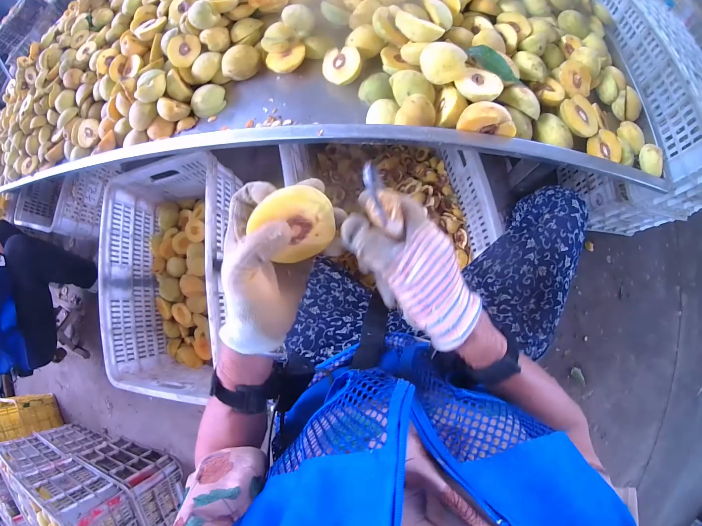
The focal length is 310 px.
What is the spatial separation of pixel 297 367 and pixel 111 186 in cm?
67.7

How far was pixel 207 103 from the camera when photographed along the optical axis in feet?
1.351

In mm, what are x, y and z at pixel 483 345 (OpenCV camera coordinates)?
(110, 68, 227)

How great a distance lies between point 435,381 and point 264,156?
2.606 feet

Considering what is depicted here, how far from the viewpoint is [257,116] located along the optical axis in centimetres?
41.8

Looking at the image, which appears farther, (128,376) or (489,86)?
(128,376)

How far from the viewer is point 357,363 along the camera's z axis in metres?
0.356

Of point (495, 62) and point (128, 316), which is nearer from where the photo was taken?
point (495, 62)

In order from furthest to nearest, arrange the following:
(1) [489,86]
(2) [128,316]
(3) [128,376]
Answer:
(2) [128,316] > (3) [128,376] > (1) [489,86]

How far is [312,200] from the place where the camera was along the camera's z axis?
222 mm

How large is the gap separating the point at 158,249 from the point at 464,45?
853mm

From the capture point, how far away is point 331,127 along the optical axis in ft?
1.130

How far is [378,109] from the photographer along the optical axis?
369 millimetres

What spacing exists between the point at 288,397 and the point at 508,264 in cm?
32.5

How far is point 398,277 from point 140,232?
0.795m

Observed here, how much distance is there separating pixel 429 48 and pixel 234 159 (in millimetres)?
731

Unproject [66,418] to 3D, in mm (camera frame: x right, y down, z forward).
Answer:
(-1297, 762, 794)

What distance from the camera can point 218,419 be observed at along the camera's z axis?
0.836 feet

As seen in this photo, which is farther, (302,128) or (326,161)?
(326,161)

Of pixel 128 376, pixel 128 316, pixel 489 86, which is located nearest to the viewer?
pixel 489 86

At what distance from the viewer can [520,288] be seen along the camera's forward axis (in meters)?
0.359

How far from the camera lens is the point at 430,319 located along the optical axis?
0.224 m

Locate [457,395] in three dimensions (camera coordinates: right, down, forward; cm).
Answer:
(9.0, 11.0, 22.6)
